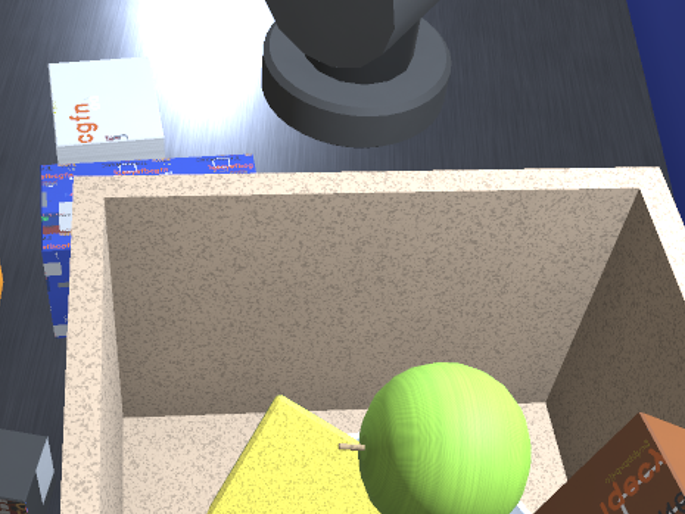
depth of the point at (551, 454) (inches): 23.8
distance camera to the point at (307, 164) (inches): 29.2
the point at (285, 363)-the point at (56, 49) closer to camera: point at (285, 363)
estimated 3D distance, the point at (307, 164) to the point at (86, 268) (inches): 12.5
